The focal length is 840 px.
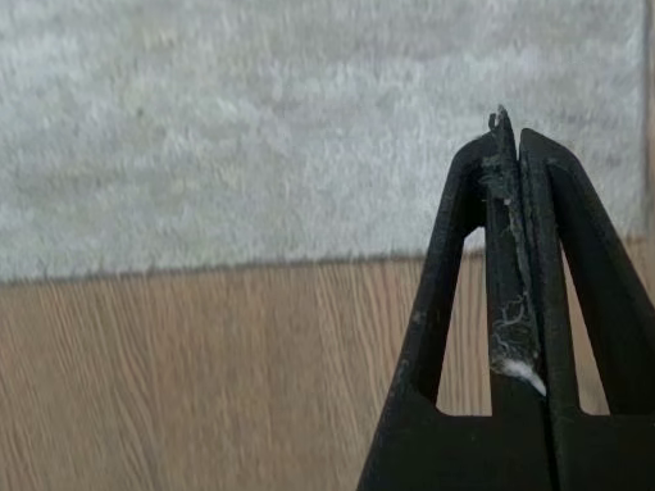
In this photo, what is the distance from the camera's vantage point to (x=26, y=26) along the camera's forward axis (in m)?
0.58

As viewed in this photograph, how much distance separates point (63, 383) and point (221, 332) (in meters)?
0.12

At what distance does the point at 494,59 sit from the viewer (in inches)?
20.92

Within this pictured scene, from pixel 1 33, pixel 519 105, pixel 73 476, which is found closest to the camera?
pixel 519 105

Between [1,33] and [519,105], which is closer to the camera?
[519,105]

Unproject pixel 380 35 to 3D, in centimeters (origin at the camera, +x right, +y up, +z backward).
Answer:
(3.5, 13.8, -54.3)

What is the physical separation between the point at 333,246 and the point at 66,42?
225 millimetres

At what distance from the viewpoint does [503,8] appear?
0.52 metres

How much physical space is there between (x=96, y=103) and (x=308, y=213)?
0.528ft

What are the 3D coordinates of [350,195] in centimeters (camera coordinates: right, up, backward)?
(1.7, 3.4, -56.8)

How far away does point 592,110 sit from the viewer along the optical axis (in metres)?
0.53

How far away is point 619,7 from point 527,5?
0.06m

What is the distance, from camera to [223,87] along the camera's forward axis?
568 mm

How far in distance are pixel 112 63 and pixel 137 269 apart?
0.469 feet

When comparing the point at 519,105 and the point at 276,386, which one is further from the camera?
the point at 276,386

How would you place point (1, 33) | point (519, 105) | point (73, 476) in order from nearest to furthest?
1. point (519, 105)
2. point (1, 33)
3. point (73, 476)

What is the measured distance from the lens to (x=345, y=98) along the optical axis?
55.5 centimetres

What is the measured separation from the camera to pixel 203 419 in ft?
2.08

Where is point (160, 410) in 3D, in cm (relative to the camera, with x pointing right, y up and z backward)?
(-11.8, -12.0, -63.7)

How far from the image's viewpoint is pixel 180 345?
62.3cm

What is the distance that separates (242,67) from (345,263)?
150mm

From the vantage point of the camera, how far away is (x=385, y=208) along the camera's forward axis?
0.56 meters

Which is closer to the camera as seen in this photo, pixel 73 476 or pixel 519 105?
pixel 519 105
